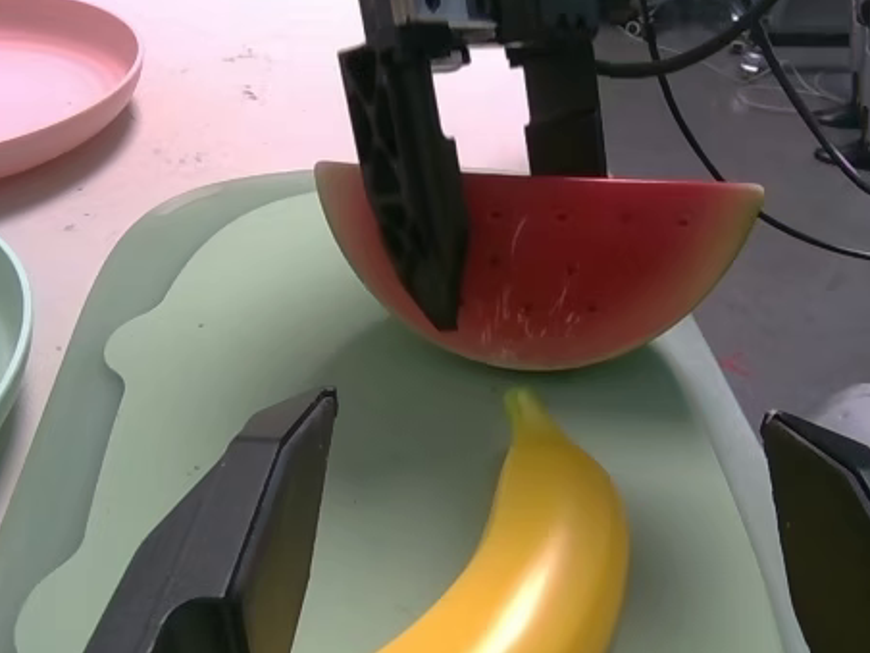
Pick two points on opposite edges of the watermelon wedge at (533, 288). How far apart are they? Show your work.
Real span ≈ 6.2 cm
Edges: (529, 369), (539, 177)
Apparent span = √((539 - 529)² + (369 - 177)²) = 192 px
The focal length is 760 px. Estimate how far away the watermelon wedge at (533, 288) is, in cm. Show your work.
Distance = focal length · real span / apparent span = 760 · 6.2 / 192 = 24.5 cm
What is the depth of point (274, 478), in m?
0.095
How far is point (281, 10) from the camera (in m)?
0.493
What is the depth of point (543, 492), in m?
0.190
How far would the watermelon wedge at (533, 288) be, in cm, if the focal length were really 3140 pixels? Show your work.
Distance = focal length · real span / apparent span = 3140 · 6.2 / 192 = 101.4 cm
